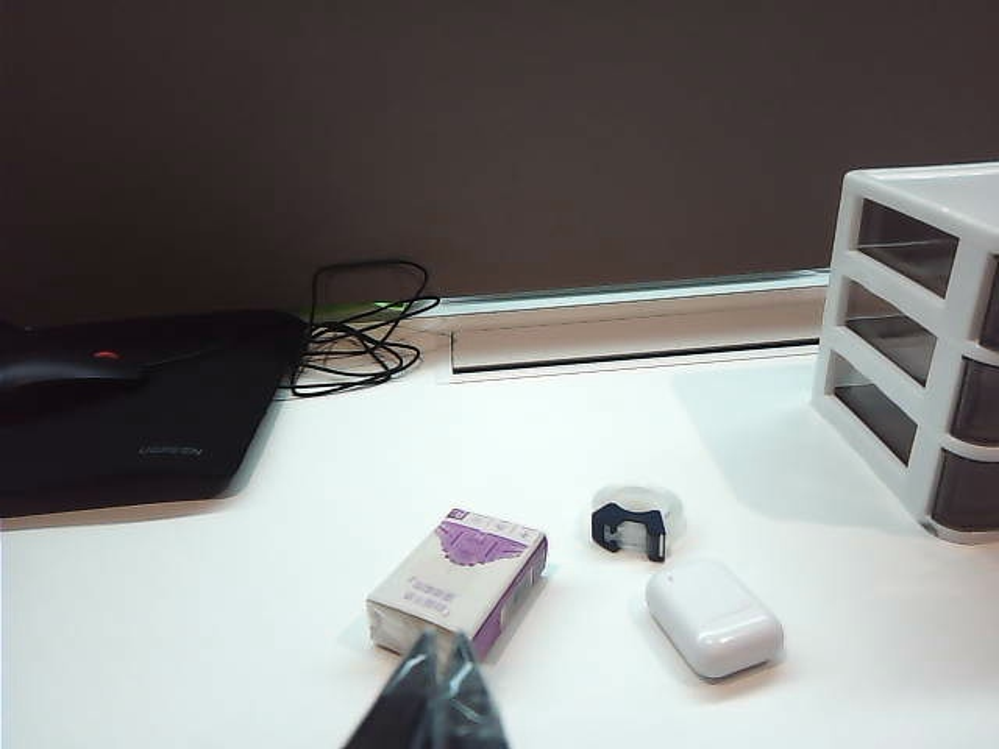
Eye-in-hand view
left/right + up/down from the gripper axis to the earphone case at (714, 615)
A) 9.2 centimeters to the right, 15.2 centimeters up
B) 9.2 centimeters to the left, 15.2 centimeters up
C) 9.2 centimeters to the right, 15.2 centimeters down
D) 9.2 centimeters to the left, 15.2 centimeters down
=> C
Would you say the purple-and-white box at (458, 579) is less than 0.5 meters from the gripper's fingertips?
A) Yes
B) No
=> A
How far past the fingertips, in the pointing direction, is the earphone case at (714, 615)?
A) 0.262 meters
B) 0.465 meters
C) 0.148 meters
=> C
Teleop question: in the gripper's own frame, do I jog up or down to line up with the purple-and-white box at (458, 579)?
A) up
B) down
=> B
